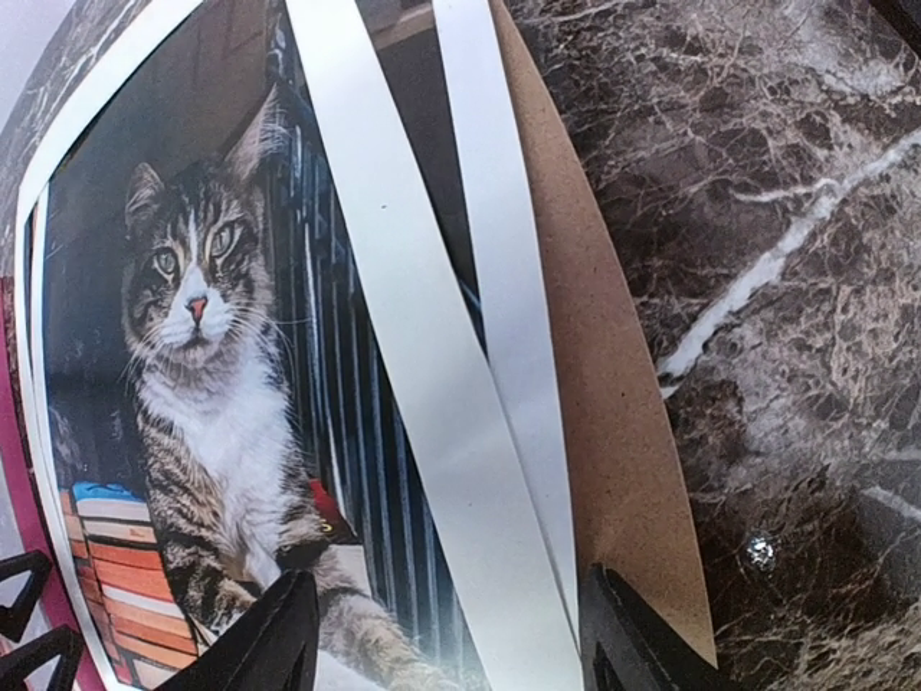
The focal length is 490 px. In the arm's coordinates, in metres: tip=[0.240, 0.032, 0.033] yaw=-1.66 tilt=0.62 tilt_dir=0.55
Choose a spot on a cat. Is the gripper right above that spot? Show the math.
Cat: pixel (235, 517)
Where the gripper would land: (482, 562)
Gap right in the image ≈ -0.088 m
Gap up in the image ≈ -0.002 m
Image right, in the arm's axes = (cos(yaw), sin(yaw)) = (cos(-1.66), sin(-1.66)) = (-0.089, -0.996)
Image up, in the arm's axes = (-sin(yaw), cos(yaw)) = (0.996, -0.089)
Move = gap right · image right + gap up · image up = -0.088 · (-0.089, -0.996) + (-0.002) · (0.996, -0.089) = (0.006, 0.088) m
New position = tip + move = (0.240, 0.032) + (0.006, 0.088) = (0.246, 0.120) m
Length of the move = √(0.006² + 0.088²) = 0.088 m
Lined up (within 0.02 m)? 0.088 ≥ 0.02, so no
